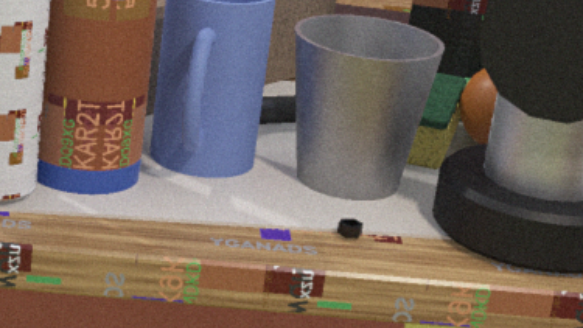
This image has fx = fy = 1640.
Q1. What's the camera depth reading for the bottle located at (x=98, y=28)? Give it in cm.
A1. 91.0

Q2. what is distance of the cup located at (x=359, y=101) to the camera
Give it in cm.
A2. 95.9

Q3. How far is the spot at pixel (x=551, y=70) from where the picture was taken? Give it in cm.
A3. 89.7

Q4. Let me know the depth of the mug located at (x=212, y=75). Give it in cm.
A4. 97.1

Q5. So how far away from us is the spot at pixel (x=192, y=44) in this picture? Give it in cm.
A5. 96.7

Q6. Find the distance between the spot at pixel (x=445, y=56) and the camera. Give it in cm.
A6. 119.7

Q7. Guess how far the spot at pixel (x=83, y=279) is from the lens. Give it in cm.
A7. 88.5

